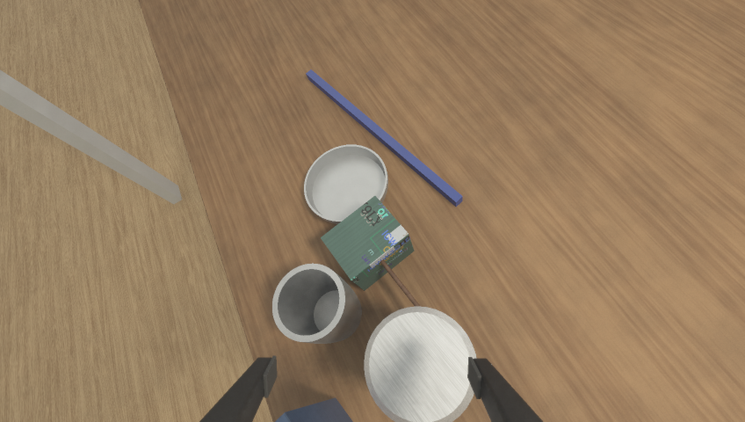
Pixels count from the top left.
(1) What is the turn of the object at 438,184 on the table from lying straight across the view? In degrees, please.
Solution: 49
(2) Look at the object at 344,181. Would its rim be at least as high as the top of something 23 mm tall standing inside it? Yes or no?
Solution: no
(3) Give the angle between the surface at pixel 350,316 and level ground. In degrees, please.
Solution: 88
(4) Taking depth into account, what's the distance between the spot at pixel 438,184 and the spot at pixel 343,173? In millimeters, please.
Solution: 109
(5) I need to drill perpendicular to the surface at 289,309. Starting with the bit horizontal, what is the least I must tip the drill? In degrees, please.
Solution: 1
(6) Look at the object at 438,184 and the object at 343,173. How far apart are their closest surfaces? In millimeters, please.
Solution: 19
